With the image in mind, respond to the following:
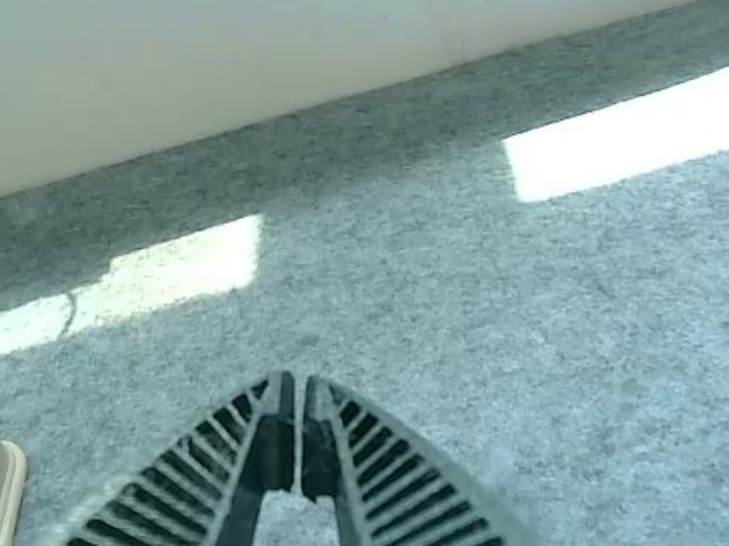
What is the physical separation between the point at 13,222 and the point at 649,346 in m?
0.338

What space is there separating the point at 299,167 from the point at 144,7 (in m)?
0.123

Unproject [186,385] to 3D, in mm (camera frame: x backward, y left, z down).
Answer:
(-292, 71, 45)

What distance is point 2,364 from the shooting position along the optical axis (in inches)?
12.50

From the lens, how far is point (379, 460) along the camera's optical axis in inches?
4.14

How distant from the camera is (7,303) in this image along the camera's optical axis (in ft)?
1.157

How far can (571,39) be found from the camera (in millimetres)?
492

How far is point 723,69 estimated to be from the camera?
42.8 centimetres

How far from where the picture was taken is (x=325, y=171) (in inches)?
15.93

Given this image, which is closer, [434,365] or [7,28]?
[434,365]

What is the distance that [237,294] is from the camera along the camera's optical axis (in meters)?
0.333

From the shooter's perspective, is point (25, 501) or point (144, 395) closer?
point (25, 501)

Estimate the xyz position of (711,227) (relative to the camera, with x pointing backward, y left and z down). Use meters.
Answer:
(-0.320, -0.149, -0.020)

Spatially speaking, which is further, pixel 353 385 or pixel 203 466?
pixel 353 385

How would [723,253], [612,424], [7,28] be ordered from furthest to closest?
[7,28] > [723,253] > [612,424]

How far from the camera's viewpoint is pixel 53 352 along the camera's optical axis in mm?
319

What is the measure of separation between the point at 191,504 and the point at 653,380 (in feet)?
0.677

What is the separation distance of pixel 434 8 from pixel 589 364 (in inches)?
10.92

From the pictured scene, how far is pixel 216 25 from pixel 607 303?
0.272 m

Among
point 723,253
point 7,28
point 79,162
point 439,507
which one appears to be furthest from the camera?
point 79,162

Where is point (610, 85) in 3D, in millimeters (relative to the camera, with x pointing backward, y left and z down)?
(-434, -144, -110)

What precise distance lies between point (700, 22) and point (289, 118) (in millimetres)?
275

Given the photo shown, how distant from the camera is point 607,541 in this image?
0.715 feet
